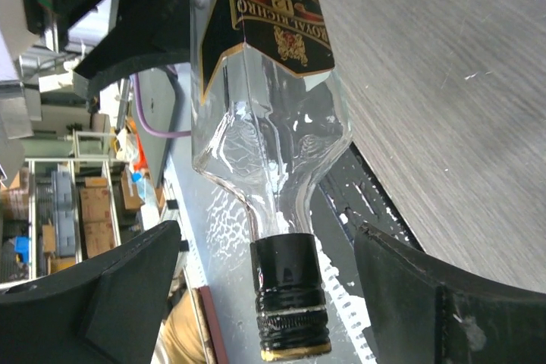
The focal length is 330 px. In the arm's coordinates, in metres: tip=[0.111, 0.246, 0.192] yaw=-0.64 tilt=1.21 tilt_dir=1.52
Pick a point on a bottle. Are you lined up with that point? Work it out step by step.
Bottle: pixel (271, 128)
Where the gripper would land if lowered vertically: (461, 211)
Gap right in the image ≈ 0.010 m (measured in the arm's xy plane; from this camera angle, the point appears left of the landing spot)
Gap up in the image ≈ 0.042 m
Image right, in the arm's axes = (cos(yaw), sin(yaw)) = (cos(-0.64), sin(-0.64)) = (0.802, -0.597)
Image up, in the arm's axes = (-sin(yaw), cos(yaw)) = (0.597, 0.802)
Move = gap right · image right + gap up · image up = 0.010 · (0.802, -0.597) + 0.042 · (0.597, 0.802) = (0.033, 0.028) m
New position = tip + move = (0.111, 0.246) + (0.033, 0.028) = (0.144, 0.274) m
Length of the move = √(0.033² + 0.028²) = 0.043 m
Lined up (within 0.02 m)? 0.043 ≥ 0.02, so no
